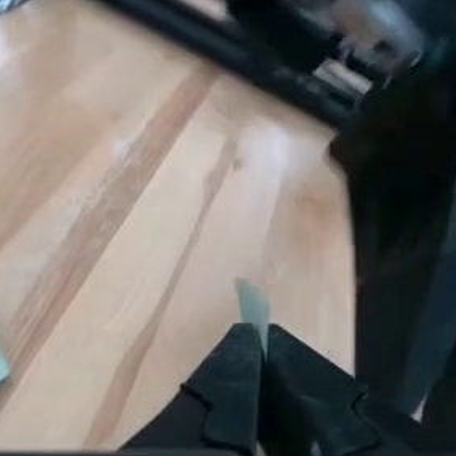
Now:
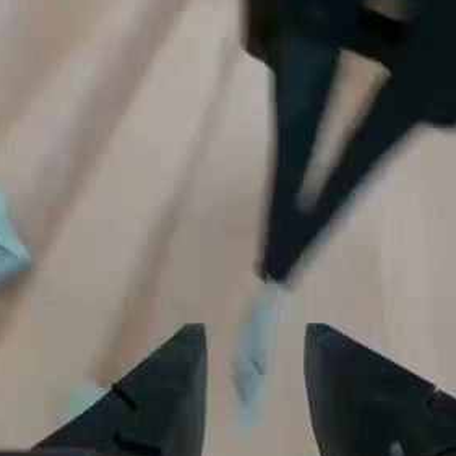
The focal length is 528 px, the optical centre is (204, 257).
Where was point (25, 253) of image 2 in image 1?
[4, 369]
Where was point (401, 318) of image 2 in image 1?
hidden
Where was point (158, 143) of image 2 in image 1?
[138, 267]
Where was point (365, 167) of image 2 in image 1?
moved
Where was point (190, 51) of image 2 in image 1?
[175, 180]
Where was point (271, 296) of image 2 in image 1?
hidden
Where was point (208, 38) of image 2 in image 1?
[192, 169]
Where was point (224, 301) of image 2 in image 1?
hidden
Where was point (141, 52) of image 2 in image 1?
[131, 180]
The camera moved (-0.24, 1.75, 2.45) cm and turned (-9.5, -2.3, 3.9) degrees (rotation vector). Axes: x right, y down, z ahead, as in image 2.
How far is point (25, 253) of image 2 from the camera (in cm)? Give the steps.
Same point in image 1: (4, 369)
Lens distortion: small
With the camera's turn undone = (4, 369) rotated by (9.5, 2.3, -3.9) degrees = (37, 291)
Shift in y = 291 - 253 = 38 px
Pixels from centre = 291 - 257 = 34 px
Depth = (focal length * move down - pixels from centre * move ahead) / shift = (528 * 1.75 - 34 * 2.45) / 38 = (924 - 83.3) / 38 = 840.7 / 38 = 22.1 cm
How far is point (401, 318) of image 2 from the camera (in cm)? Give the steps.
Same point in image 1: hidden, so can't triangulate
Estimated depth ≈ 26.2 cm
